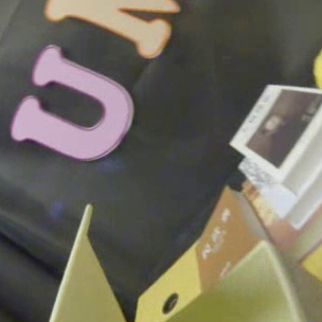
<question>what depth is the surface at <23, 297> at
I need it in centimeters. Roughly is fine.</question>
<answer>Around 85 centimeters.</answer>
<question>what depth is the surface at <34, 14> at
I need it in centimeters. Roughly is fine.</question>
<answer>Around 81 centimeters.</answer>
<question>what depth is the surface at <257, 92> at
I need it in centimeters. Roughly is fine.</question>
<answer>Around 87 centimeters.</answer>
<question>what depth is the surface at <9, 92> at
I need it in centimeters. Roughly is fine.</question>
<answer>Around 89 centimeters.</answer>
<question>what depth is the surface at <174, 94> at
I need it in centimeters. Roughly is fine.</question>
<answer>Around 88 centimeters.</answer>
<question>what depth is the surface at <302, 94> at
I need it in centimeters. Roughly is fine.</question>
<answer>Around 56 centimeters.</answer>
